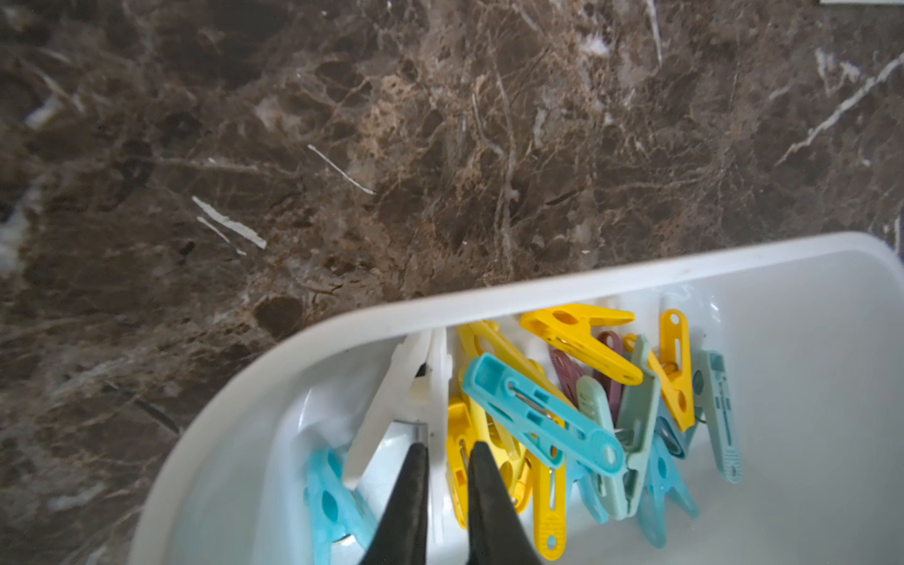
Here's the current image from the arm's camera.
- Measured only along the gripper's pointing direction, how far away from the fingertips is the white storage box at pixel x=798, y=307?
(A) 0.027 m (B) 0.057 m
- (B) 0.057 m
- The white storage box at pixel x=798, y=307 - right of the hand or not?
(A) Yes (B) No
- (A) Yes
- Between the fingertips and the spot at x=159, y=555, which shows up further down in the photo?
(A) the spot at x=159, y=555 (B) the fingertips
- (A) the spot at x=159, y=555
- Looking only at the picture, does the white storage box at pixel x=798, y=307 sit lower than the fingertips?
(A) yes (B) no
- (B) no
